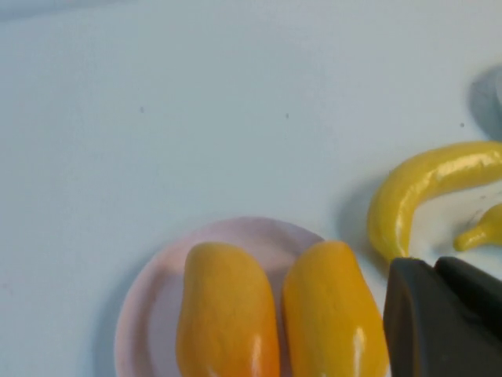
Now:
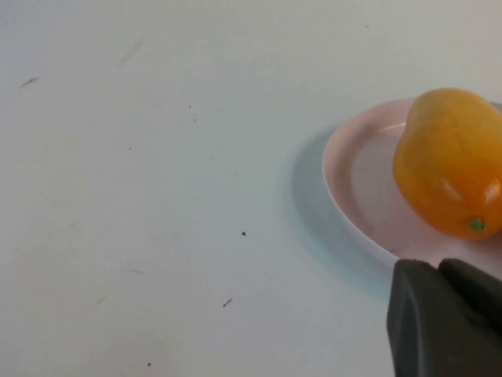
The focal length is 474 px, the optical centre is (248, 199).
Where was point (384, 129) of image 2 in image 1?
[175, 270]
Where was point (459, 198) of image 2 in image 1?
out of view
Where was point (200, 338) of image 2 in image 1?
out of view
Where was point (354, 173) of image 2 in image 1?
[151, 339]
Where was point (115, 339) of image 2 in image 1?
out of view
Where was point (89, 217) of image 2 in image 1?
out of view
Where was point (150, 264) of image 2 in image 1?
out of view
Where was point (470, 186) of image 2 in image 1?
out of view
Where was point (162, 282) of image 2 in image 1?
out of view
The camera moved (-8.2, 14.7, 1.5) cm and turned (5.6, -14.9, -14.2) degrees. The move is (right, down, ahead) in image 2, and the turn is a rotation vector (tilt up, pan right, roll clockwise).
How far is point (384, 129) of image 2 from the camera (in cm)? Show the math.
Match in image 1: (175, 270)
Lens distortion: small
Corrected for the turn = (175, 270) rotated by (-5.6, 14.9, 14.2) degrees = (277, 312)
Shift in y = 312 - 129 = 183 px
Pixels from centre = 312 - 199 = 113 px
Depth = (focal length · move down - pixels from centre · move ahead) / shift = (474 · 14.7 - 113 · 1.5) / 183 = (6967.8 - 169.5) / 183 = 6798.3 / 183 = 37.1 cm
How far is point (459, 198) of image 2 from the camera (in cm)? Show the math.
Match in image 1: out of view, so can't triangulate
Depth ≈ 25.0 cm
